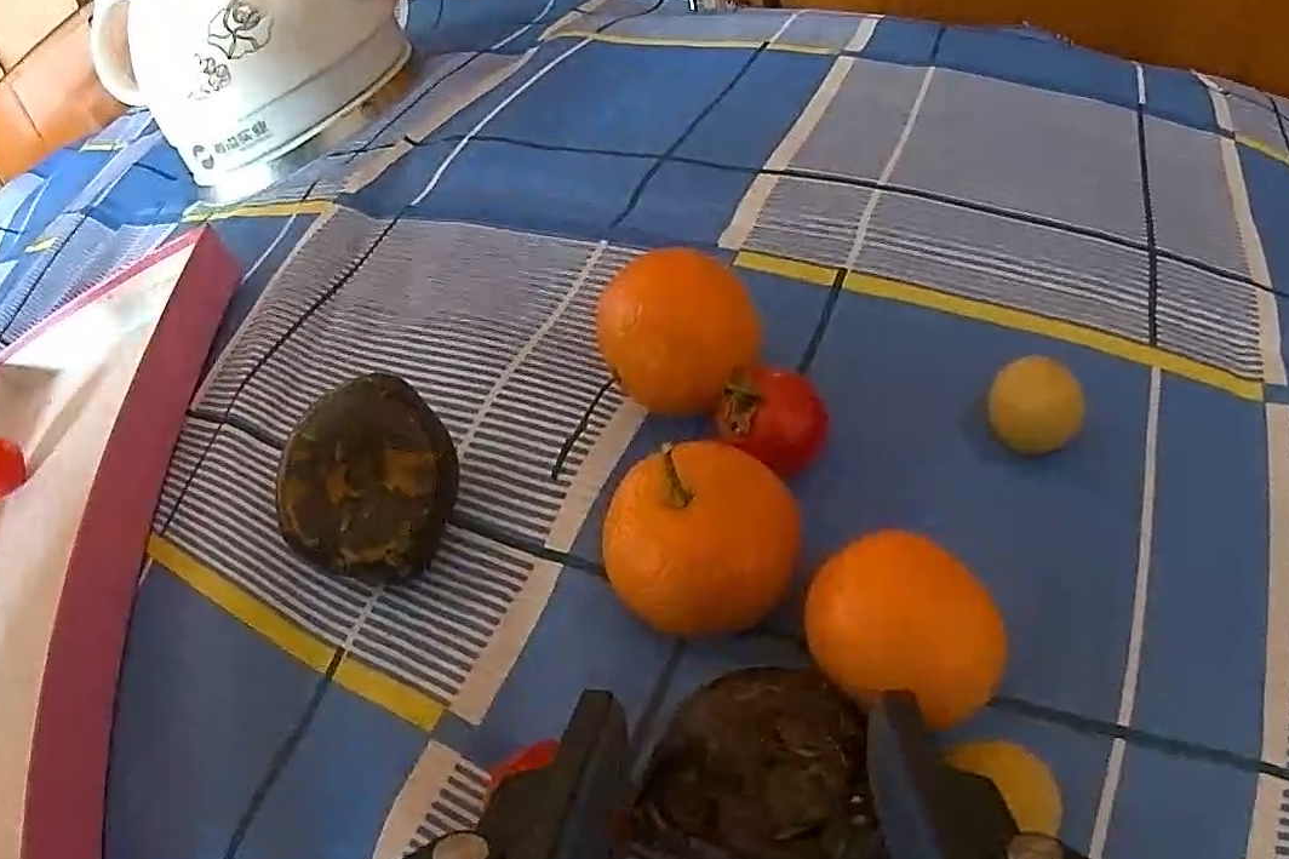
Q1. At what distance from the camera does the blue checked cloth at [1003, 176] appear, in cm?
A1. about 23.2 cm

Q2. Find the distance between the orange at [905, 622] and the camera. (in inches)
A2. about 5.0 in

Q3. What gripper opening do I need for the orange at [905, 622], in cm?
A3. about 4.0 cm

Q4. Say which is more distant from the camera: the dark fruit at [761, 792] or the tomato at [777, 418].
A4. the tomato

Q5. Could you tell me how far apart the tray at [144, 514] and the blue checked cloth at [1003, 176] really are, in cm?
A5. about 31.2 cm

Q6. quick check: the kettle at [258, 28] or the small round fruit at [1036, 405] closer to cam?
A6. the small round fruit

